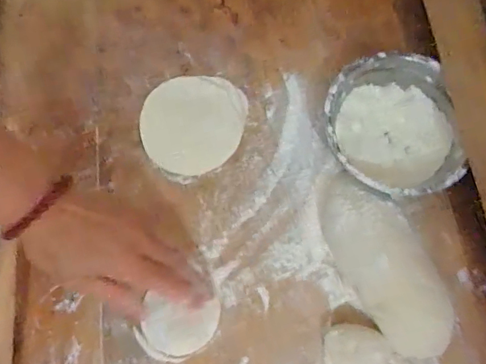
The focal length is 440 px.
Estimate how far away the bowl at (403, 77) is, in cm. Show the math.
Endpoints: (396, 51), (396, 198)
Actual span ~ 14.9 cm
Span in the image = 198 - 51 = 147 px
Distance = focal length * actual span / span in the image = 440 * 14.9 / 147 = 44.6 cm
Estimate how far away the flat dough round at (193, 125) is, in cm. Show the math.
Endpoints: (139, 125), (245, 125)
Actual span ~ 11.4 cm
Span in the image = 245 - 139 = 106 px
Distance = focal length * actual span / span in the image = 440 * 11.4 / 106 = 47.3 cm
